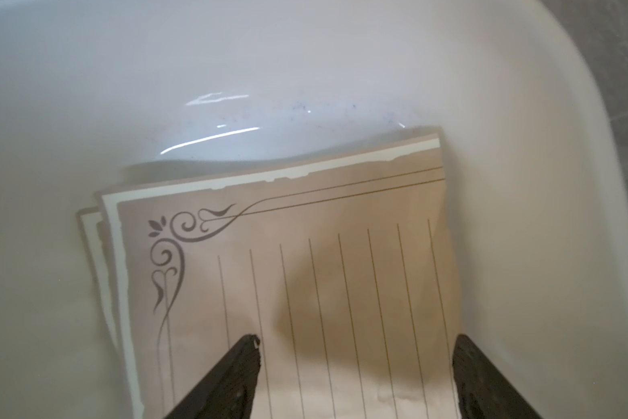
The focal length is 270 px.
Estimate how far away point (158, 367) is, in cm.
11.5
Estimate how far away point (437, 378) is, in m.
0.12
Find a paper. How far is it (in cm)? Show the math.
Pixel: (307, 255)
Endpoints: (119, 329), (458, 283)
Size in the image = sqrt((458 - 119)^2 + (329 - 283)^2) = 342 px
Physical size: about 14.7 cm
Depth = focal length * physical size / size in the image = 270 * 14.7 / 342 = 11.6 cm
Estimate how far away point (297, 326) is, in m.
0.12
